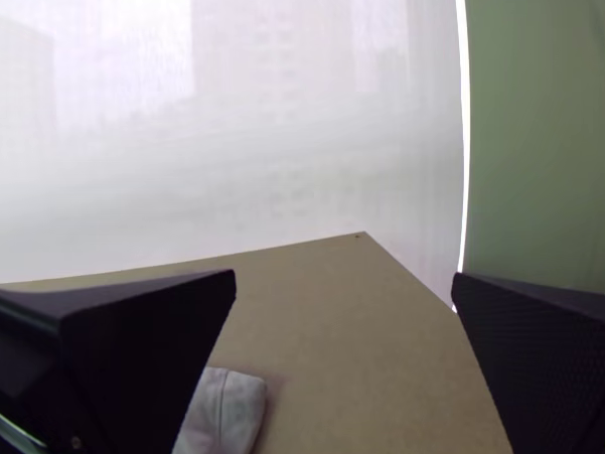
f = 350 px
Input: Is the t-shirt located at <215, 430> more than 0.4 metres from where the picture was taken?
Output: no
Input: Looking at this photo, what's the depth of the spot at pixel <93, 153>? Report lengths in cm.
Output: 50.2 centimetres.
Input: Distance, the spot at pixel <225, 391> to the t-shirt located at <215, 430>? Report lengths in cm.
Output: Close to 4.8 centimetres.
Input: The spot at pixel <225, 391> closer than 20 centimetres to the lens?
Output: no
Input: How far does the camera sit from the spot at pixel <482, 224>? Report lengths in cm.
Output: 74.8 centimetres, roughly.
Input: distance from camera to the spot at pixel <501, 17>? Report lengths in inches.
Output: The camera is 22.3 inches from the spot at pixel <501, 17>.
